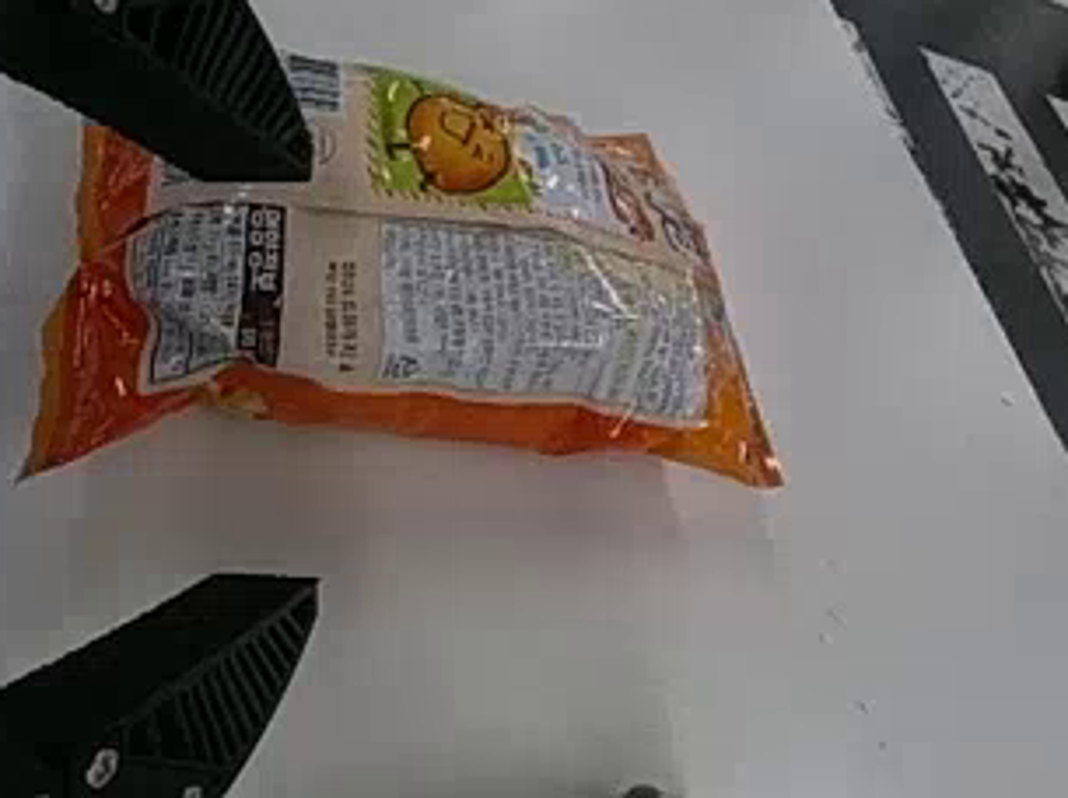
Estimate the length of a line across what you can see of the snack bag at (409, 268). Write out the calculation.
Actual size: about 20.4 cm
Edge pixels: (81, 264), (711, 273)
Size in pixels = sqrt((711 - 81)^2 + (273 - 264)^2) = 630 px
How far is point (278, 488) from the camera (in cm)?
23.2
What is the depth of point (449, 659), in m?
0.23
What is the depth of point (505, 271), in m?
0.23
